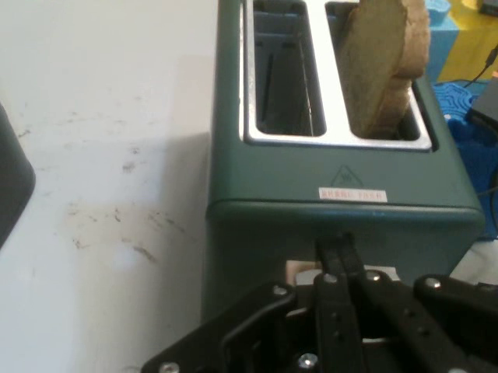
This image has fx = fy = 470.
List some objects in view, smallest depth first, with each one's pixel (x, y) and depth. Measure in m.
1. green toaster: [289, 171], 0.211 m
2. bread slice: [384, 47], 0.254 m

